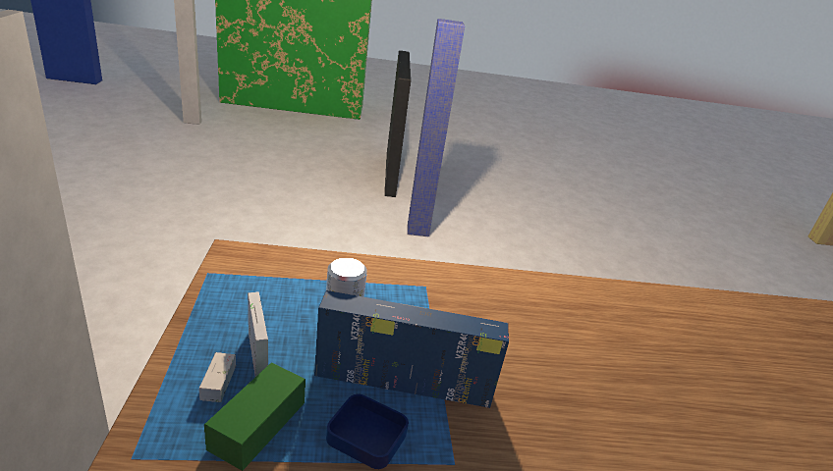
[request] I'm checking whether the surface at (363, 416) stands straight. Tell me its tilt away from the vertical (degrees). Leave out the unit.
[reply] 90
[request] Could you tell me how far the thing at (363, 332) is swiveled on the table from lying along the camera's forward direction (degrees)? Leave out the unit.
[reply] 88
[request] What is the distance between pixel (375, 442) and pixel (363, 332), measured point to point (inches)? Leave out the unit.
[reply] 5.2
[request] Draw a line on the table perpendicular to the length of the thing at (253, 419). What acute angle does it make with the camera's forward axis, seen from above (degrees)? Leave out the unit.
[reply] 64
